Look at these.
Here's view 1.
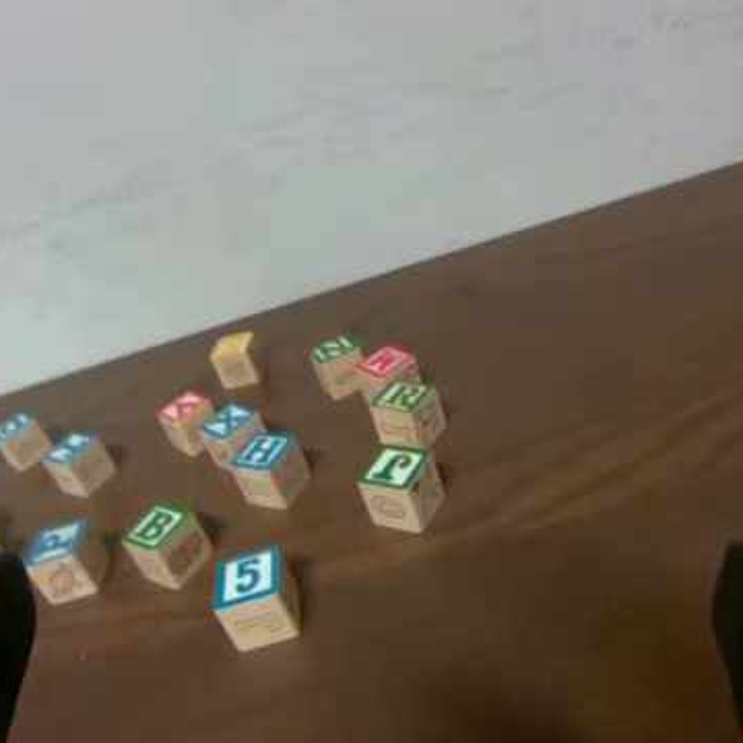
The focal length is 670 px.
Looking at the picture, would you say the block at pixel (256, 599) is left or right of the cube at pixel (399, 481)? left
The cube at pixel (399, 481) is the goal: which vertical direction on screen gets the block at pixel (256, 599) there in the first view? up
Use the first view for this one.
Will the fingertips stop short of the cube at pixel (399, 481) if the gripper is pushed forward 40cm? no
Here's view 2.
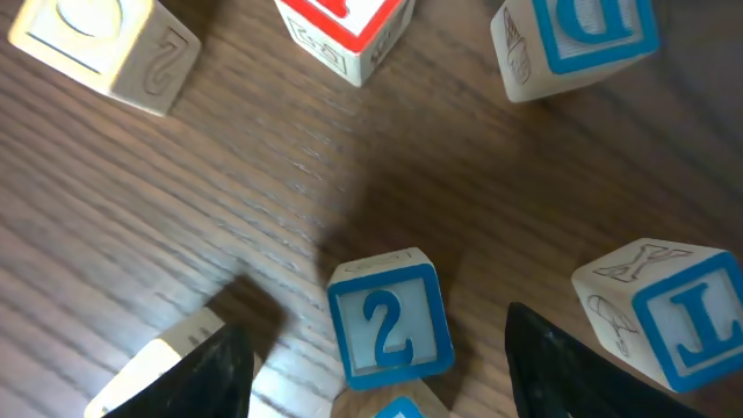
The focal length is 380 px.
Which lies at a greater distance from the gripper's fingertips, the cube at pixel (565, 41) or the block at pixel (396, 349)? cube
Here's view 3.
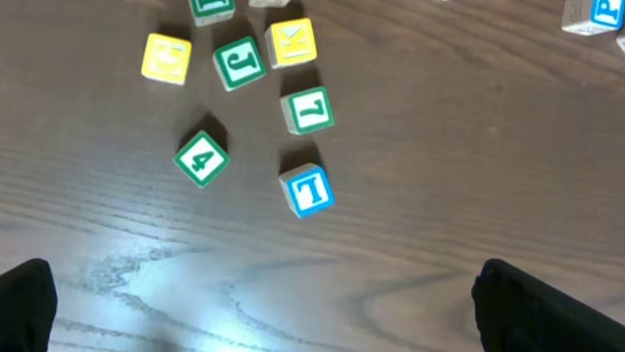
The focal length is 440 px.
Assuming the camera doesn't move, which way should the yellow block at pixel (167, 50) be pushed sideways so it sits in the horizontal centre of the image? right
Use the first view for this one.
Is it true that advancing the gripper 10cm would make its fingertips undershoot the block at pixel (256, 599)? yes
